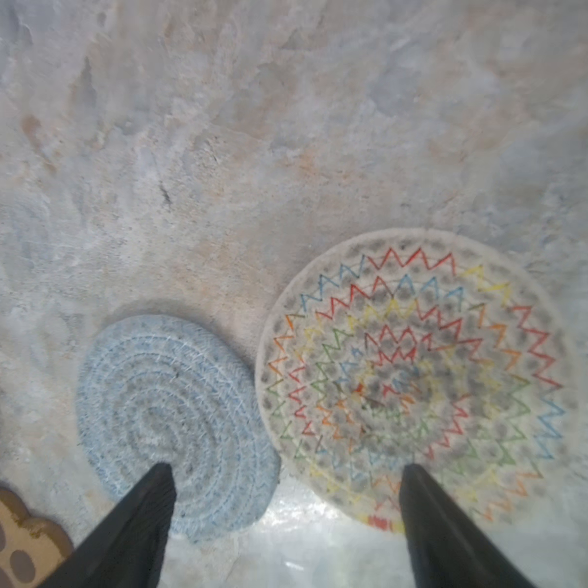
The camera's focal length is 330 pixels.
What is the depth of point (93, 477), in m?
0.179
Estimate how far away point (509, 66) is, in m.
0.098
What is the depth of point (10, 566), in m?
0.207
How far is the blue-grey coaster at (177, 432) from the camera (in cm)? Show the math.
Actual span ≈ 10.3 cm
Opposite edges: (136, 316), (210, 539)
Span in pixels = √((210 − 136)² + (539 − 316)²) = 235 px
Distance from the camera = focal length × actual span ÷ span in pixels = 330 × 10.3 ÷ 235 = 14.5 cm
